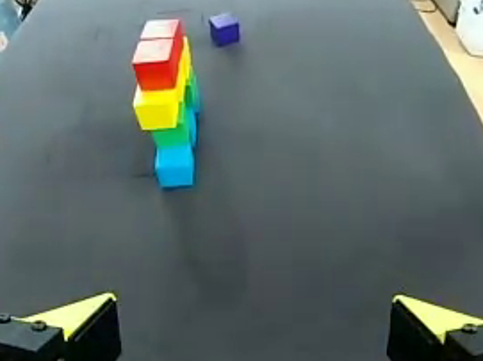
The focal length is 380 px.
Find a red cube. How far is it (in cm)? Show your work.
Location: (157, 57)
Endpoints: (132, 63), (179, 63)
Apparent size = 179 - 132 = 47 px
True size ≈ 3.7 cm
Distance from the camera = focal length * true size / apparent size = 380 * 3.7 / 47 = 29.9 cm
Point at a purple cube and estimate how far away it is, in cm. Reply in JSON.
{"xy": [225, 27], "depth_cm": 45.7}
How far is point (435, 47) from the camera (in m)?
0.48
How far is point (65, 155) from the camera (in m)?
0.38
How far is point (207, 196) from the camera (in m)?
0.34
